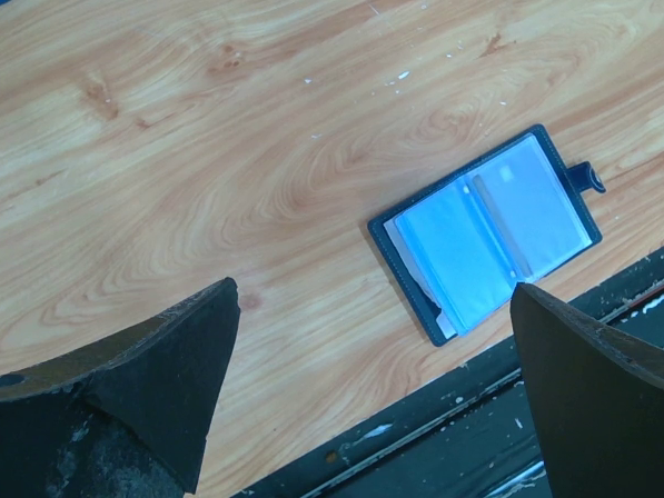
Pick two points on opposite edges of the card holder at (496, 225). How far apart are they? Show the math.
Real span: about 16.9 cm
Edge pixels: (400, 286), (594, 175)
Span in pixels = sqrt((594 - 400)^2 + (286 - 175)^2) = 224 px
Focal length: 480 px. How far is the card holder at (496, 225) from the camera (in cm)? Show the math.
Distance from the camera = focal length * real span / span in pixels = 480 * 16.9 / 224 = 36.2 cm
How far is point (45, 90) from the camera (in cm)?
31.5
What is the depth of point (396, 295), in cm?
35.2
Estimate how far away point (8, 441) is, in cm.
5.6
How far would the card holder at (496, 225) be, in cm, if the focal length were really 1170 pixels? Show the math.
Distance from the camera = focal length * real span / span in pixels = 1170 * 16.9 / 224 = 88.3 cm
